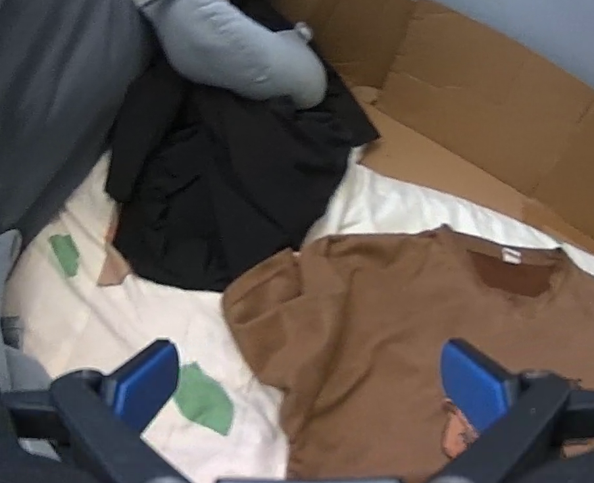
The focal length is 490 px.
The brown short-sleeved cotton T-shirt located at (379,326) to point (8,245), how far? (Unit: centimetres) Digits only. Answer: 38.0
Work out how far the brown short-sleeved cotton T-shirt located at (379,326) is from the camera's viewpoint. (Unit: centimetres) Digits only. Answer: 49.4
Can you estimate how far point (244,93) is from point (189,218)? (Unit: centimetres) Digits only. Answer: 14.4
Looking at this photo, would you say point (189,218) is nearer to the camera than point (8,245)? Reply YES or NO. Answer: NO
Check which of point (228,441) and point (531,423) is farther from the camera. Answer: point (228,441)
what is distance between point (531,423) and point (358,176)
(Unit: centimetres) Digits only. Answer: 53.1
